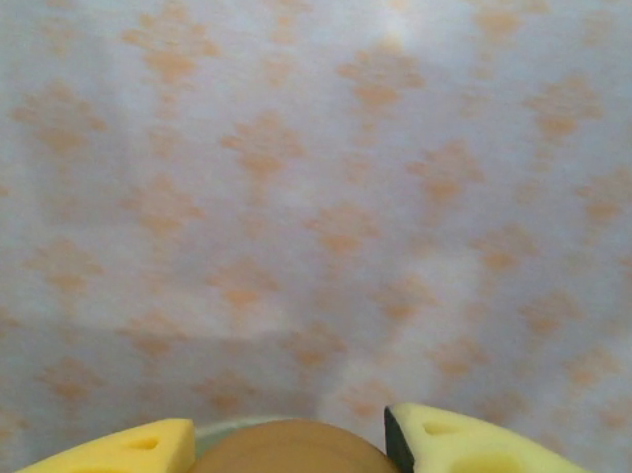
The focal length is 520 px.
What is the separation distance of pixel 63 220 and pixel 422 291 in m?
0.302

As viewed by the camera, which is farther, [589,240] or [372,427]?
[372,427]

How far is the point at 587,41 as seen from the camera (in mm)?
375

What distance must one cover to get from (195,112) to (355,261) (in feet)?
0.582

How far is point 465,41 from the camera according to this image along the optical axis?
0.362m

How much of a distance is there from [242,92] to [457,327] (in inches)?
11.39

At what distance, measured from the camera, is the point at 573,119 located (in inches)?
15.83

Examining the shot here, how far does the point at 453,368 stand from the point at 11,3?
18.47 inches

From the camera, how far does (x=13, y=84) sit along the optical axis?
0.331 meters

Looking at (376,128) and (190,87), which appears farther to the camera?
(376,128)

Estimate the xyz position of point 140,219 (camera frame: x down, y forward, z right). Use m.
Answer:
(-0.013, 0.391, -0.135)

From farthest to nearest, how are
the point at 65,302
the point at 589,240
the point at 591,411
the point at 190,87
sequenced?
1. the point at 591,411
2. the point at 589,240
3. the point at 65,302
4. the point at 190,87

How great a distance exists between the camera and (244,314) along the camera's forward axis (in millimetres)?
448

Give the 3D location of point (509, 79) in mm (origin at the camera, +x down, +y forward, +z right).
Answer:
(-112, 380, 138)

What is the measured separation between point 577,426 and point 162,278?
473 millimetres

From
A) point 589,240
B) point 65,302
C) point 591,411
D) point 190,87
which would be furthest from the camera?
point 591,411

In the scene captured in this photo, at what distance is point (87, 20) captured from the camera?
0.320 metres

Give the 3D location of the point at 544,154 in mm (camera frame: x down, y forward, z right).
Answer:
(-63, 413, 176)

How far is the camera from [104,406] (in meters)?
0.477

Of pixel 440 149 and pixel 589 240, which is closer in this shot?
pixel 440 149

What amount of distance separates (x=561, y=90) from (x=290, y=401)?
35.6 centimetres

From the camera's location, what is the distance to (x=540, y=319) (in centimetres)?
49.7

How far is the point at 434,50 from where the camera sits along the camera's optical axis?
36.2 centimetres
